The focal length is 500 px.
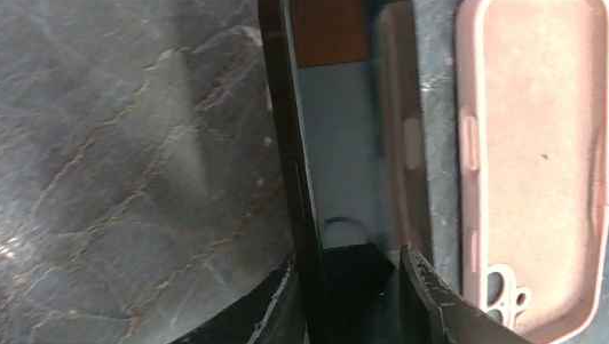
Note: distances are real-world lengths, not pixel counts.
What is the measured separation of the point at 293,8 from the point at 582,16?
0.142 metres

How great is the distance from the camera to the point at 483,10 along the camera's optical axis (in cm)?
16.7

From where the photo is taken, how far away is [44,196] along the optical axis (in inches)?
5.23

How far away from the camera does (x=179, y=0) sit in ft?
0.454

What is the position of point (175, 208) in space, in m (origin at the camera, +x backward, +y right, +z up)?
(-0.146, -0.036, -0.011)

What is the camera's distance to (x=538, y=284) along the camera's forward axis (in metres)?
0.209

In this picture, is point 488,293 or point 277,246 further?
point 488,293

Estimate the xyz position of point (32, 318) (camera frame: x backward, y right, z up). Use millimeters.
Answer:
(-136, -71, -39)

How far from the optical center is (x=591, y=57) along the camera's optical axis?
0.200 meters

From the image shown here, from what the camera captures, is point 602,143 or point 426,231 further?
point 602,143

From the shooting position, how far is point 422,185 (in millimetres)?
157

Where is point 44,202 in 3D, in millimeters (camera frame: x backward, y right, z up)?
(-133, -66, -8)

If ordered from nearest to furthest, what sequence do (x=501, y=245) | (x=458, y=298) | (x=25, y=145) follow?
(x=458, y=298), (x=25, y=145), (x=501, y=245)

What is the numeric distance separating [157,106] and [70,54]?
0.92 inches

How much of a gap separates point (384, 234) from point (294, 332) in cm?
3.9

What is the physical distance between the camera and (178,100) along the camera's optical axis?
0.142 meters

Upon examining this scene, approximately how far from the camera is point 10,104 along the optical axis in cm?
12.7

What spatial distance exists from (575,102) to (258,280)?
151 millimetres

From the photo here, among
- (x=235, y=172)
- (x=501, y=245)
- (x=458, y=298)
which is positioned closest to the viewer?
(x=458, y=298)

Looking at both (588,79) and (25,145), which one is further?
(588,79)

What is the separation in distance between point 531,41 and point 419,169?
0.079 m

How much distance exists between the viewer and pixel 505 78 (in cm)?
18.3

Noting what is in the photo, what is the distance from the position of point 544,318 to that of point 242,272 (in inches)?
5.80
